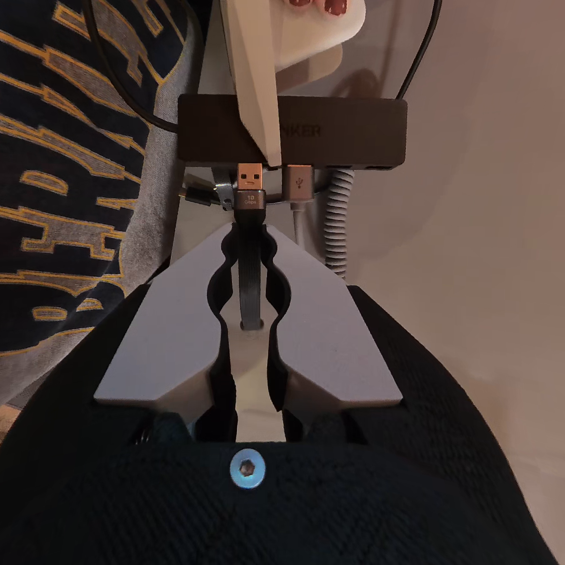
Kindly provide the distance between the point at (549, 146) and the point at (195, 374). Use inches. 11.4 inches.
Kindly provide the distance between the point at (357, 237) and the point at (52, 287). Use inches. 8.9 inches.
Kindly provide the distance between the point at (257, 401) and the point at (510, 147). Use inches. 11.5 inches.
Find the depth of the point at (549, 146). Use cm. 23.3 centimetres.
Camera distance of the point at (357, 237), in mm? 259 millimetres.
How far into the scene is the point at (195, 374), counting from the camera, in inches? 2.7 inches.
